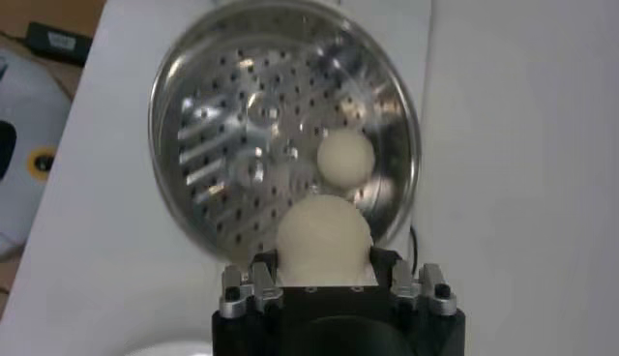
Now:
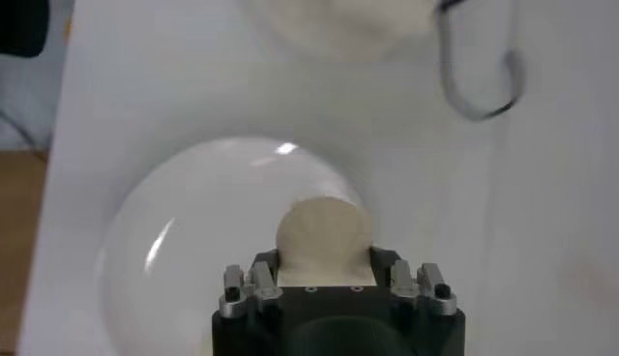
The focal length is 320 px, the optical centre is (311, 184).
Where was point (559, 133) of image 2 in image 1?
[457, 287]
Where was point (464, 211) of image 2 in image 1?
out of view
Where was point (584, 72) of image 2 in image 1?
[476, 233]
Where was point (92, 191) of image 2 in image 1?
out of view
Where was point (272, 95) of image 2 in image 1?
[202, 287]
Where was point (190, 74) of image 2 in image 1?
[129, 277]
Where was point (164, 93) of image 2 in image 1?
[104, 297]
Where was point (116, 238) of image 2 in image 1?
out of view
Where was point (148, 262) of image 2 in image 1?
out of view
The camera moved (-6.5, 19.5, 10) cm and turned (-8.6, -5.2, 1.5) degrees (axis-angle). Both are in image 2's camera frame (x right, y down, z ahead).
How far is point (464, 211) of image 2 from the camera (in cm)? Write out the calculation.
Match in image 1: out of view, so can't triangulate
Estimated depth: about 49.0 cm
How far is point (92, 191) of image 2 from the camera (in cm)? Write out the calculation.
Match in image 1: out of view, so can't triangulate
Estimated depth: about 34.2 cm
